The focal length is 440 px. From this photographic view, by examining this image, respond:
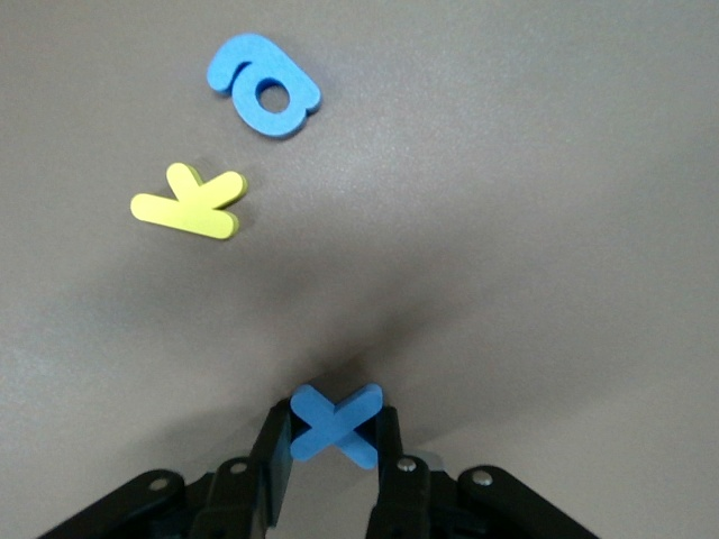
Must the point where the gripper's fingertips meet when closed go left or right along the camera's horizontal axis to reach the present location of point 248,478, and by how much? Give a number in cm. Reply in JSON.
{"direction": "left", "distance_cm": 1.8}

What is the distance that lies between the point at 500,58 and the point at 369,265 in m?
0.080

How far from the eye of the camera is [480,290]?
0.492ft

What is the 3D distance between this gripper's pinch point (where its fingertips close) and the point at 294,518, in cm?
3.5

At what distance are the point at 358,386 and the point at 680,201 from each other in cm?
12.8

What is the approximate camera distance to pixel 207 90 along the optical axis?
13.9 cm

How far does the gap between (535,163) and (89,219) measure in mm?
150

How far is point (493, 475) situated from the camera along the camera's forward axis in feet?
0.353

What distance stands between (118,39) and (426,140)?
4.05 inches

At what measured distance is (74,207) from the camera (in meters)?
0.143

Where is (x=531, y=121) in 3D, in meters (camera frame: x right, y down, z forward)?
(0.056, -0.049, 0.143)

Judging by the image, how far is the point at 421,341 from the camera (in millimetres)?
152

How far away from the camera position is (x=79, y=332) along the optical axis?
5.84 inches

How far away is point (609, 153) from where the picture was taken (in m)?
0.145

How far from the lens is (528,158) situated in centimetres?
14.4

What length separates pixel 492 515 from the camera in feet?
0.317

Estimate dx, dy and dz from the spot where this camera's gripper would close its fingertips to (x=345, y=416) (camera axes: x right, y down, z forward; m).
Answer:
(0.005, -0.011, -0.017)

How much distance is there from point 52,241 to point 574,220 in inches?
6.94

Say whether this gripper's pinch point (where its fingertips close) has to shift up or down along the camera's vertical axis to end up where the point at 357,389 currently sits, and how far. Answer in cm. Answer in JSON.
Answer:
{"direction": "up", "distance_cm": 1.8}

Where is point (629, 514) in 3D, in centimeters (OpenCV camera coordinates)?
(10.1, 9.2, 16.3)

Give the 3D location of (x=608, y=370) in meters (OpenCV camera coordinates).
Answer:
(0.089, 0.036, 0.155)

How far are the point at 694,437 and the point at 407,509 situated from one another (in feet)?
0.436
